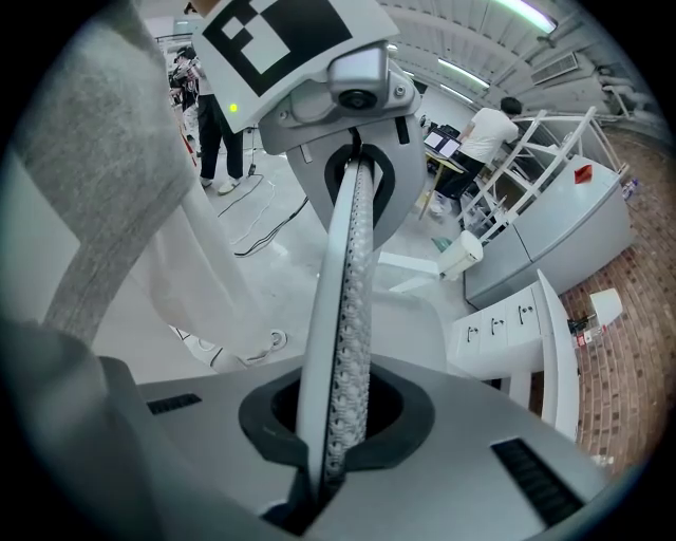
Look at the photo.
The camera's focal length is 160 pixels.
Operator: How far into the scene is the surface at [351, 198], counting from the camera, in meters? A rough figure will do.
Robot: about 0.08m
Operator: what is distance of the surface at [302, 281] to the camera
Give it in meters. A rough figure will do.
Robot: about 0.97m
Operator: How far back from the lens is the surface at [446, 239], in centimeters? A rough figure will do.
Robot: about 162cm
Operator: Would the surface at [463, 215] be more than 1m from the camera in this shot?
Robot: yes
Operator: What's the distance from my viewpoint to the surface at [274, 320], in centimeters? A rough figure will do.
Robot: about 81cm
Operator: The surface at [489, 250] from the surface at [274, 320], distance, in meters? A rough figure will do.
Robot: about 1.83m
